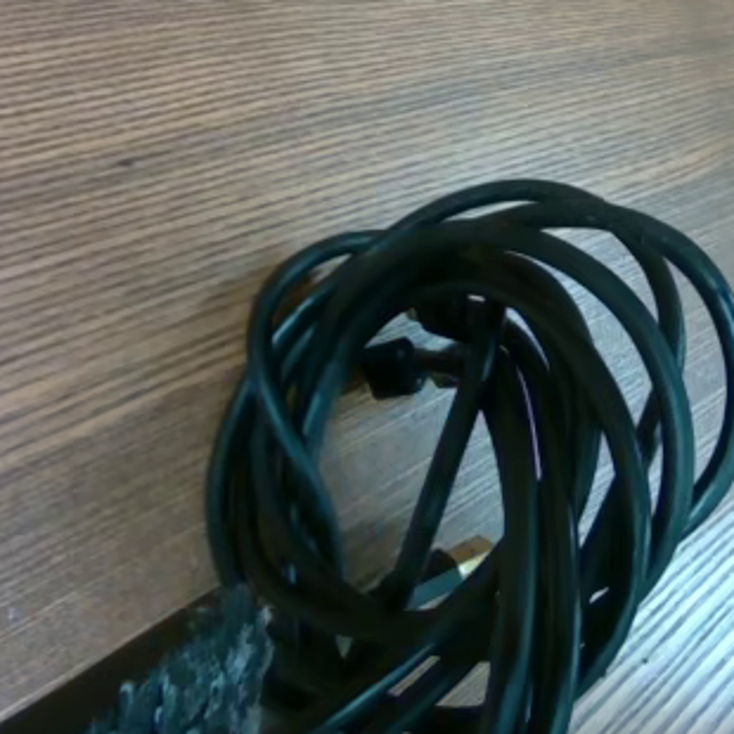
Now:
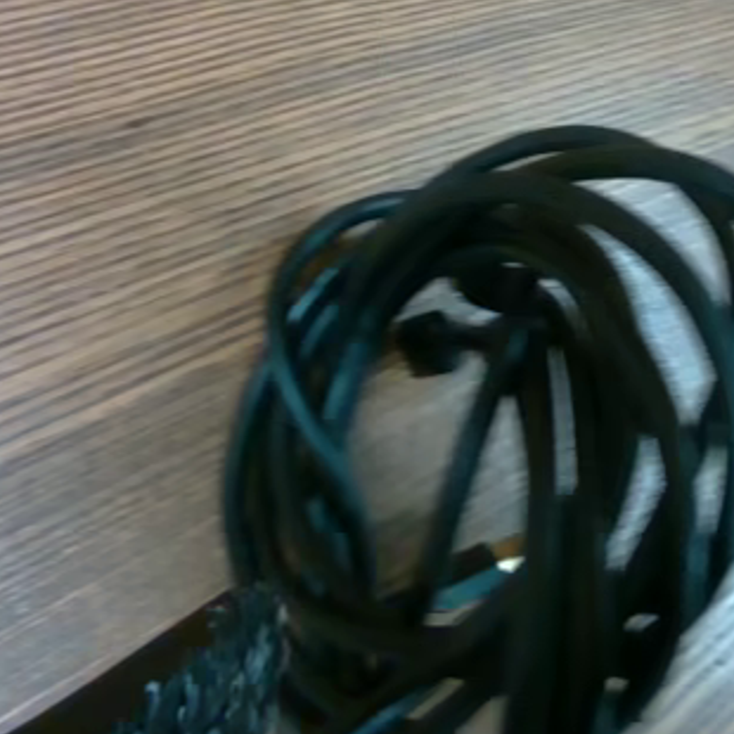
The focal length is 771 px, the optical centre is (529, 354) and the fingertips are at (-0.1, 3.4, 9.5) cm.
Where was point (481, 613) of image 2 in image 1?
[460, 596]
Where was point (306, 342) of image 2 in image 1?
[285, 364]
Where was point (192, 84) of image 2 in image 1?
[178, 127]
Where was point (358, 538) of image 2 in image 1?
[328, 545]
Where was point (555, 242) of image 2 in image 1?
[517, 279]
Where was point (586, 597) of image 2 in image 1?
[555, 574]
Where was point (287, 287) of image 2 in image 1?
[269, 314]
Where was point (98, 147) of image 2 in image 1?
[90, 183]
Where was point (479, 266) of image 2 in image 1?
[448, 298]
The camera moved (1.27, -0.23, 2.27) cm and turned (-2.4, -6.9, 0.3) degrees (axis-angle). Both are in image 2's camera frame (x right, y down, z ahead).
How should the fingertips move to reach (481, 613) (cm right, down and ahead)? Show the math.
In image 1: (460, 596)
Lens distortion: small
Corrected for the turn = (460, 596) rotated by (2.4, 6.9, -0.3) degrees = (554, 560)
Disparity in x = 554 - 481 = 73 px
Pixels from centre = 554 - 529 = 25 px
Depth = (focal length × move right - pixels from centre × move ahead) / disparity = (771 × 1.27 - 25 × 2.27) / 73 = (979.17 - 56.75) / 73 = 922.42 / 73 = 12.6 cm
Right of the camera = (x - centre x) × depth / focal length = (481 - 529) × 12.6 / 771 = -0.8 cm
Down from the camera = (y - centre y) × depth / focal length = (613 - 354) × 12.6 / 771 = 4.2 cm
From the fingertips = (right, down, depth) - fingertips = (-0.8, 4.2, 12.6) - (-0.1, 3.4, 9.5) = (-0.7, 0.8, 3.1) cm
Between the fingers? no
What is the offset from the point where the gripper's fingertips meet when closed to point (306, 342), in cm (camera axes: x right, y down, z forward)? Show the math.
In image 1: (285, 364)
Lens distortion: small
Corrected for the turn = (285, 364) rotated by (2.4, 6.9, -0.3) degrees = (384, 333)
Disparity in x = 384 - 306 = 78 px
Pixels from centre = 384 - 529 = -145 px
Depth = (focal length × move right - pixels from centre × move ahead) / disparity = (771 × 1.27 - (-145) × 2.27) / 78 = (979.17 - (-329.15)) / 78 = 1308.32 / 78 = 16.8 cm
Right of the camera = (x - centre x) × depth / focal length = (306 - 529) × 16.8 / 771 = -4.9 cm
Down from the camera = (y - centre y) × depth / focal length = (342 - 354) × 16.8 / 771 = -0.3 cm
From the fingertips = (right, down, depth) - fingertips = (-4.9, -0.3, 16.8) - (-0.1, 3.4, 9.5) = (-4.8, -3.7, 7.3) cm
Between the fingers? no
